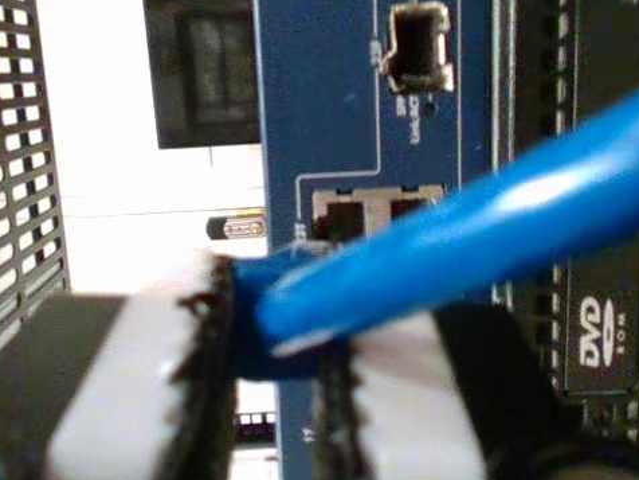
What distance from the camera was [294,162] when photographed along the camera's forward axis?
15.7cm

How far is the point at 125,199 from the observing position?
265.5 centimetres

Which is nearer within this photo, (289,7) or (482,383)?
(482,383)

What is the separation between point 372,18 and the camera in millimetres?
153

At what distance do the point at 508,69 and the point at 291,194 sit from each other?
0.150 feet

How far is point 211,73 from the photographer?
2.54 metres

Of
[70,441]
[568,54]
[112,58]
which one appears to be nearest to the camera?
[70,441]

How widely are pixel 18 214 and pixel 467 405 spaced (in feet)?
1.43

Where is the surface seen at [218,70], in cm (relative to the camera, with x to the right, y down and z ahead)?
(-31.2, -52.1, 253.3)

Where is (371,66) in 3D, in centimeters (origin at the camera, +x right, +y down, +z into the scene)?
(1.0, -3.2, 15.5)

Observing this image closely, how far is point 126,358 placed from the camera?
7.8 centimetres

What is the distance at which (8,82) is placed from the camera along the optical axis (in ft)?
1.54

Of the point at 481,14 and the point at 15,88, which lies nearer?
the point at 481,14

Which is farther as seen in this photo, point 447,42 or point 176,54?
point 176,54

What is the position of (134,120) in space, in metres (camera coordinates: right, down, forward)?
(-0.556, -0.360, 2.470)

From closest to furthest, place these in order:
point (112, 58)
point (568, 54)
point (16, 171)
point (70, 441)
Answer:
point (70, 441) < point (568, 54) < point (16, 171) < point (112, 58)

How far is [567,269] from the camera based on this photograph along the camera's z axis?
6.05 inches

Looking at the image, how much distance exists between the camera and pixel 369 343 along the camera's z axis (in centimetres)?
8.3

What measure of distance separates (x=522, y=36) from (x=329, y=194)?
0.04 m

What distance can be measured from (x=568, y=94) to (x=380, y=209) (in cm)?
4.0

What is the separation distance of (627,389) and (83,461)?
122 mm

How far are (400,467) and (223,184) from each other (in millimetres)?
2723

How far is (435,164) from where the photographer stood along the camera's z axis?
159 mm
